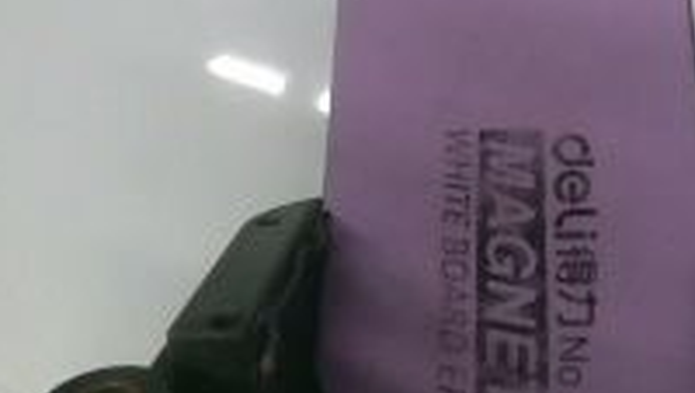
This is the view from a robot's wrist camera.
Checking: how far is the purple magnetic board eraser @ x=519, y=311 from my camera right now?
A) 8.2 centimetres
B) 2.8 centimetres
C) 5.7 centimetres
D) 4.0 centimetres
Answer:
A
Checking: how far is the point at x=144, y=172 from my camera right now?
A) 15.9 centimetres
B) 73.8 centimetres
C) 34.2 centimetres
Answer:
A
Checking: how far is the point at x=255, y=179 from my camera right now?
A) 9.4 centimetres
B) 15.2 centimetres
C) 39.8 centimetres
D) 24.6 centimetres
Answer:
B
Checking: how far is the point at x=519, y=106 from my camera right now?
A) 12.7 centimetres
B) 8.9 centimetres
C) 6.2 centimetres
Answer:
B
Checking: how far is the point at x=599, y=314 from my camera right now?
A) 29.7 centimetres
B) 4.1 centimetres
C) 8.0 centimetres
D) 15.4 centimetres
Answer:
C
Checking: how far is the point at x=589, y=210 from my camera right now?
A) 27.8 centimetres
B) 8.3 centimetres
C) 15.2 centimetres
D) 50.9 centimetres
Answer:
B
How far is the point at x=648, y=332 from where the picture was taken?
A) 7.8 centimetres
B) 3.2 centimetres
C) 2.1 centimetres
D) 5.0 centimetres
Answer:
A
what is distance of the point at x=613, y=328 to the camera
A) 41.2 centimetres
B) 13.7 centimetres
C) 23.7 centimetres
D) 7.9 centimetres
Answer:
D
